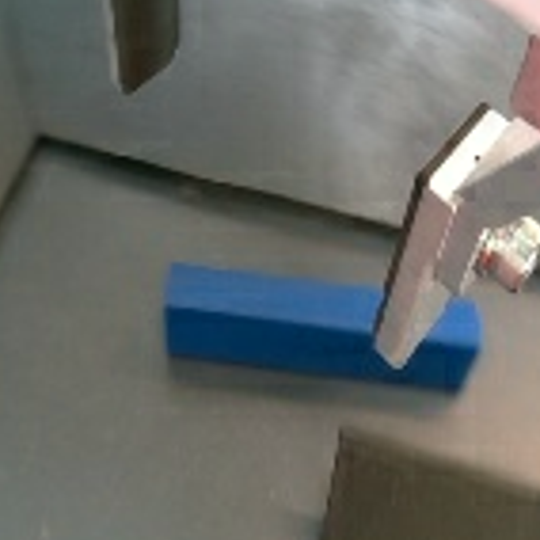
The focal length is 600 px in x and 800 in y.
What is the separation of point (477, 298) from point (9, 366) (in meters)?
0.25

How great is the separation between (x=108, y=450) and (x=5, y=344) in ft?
0.24

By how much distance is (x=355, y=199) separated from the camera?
1.145ft

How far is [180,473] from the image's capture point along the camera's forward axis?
0.27 m

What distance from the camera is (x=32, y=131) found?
36.2 cm

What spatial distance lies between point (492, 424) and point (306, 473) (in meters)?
0.10

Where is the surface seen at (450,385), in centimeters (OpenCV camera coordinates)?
(8.9, 4.3, 30.2)

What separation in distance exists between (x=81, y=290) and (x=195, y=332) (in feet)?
0.24

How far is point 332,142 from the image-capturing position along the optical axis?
0.35 metres

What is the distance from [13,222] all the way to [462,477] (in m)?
0.26

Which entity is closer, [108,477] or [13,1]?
[108,477]

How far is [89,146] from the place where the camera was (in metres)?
0.36

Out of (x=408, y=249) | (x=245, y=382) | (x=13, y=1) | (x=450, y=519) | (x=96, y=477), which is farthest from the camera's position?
(x=13, y=1)

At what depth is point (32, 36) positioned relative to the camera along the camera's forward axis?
0.36 metres

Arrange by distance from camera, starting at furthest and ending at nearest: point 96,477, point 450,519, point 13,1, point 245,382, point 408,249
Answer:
1. point 13,1
2. point 245,382
3. point 96,477
4. point 450,519
5. point 408,249

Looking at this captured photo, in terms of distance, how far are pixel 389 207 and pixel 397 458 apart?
5.23 inches

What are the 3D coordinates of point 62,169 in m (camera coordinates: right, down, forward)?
(-0.129, -0.047, 0.363)

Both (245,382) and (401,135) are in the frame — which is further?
(401,135)

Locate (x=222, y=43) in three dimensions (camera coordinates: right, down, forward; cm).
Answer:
(-2.8, -9.9, 35.0)

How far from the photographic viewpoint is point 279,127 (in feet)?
1.15

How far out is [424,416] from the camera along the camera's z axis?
29.9cm

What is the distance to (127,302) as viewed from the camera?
1.041 feet

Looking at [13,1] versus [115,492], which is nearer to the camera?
[115,492]
